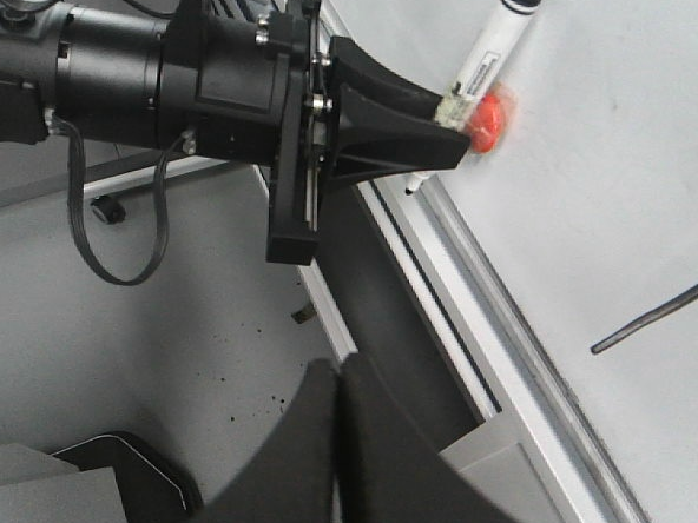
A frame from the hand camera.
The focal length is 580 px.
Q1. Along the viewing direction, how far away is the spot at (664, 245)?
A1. Approximately 0.206 meters

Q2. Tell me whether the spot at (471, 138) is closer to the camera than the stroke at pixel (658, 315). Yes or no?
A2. No

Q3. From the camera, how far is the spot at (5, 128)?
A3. Approximately 0.232 meters

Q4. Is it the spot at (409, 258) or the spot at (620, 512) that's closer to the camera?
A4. The spot at (620, 512)

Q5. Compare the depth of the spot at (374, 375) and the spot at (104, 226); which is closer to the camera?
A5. The spot at (374, 375)

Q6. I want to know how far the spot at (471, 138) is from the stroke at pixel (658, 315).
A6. Approximately 0.108 meters

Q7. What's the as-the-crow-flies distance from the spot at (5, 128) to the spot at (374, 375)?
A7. Approximately 0.207 meters

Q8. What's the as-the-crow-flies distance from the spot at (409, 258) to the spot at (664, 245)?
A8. Approximately 0.230 meters

